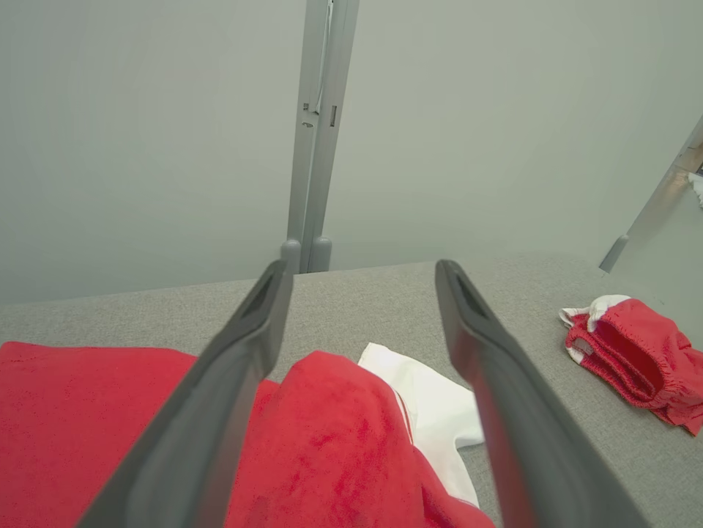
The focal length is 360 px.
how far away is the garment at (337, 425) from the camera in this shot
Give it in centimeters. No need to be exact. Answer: 22 cm
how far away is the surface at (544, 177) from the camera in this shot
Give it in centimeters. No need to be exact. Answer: 85 cm
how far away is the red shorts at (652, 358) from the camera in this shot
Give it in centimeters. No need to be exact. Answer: 34 cm
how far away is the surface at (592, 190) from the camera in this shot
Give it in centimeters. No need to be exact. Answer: 93 cm
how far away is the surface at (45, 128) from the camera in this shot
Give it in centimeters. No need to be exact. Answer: 46 cm
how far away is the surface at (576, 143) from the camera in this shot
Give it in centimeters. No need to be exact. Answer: 82 cm
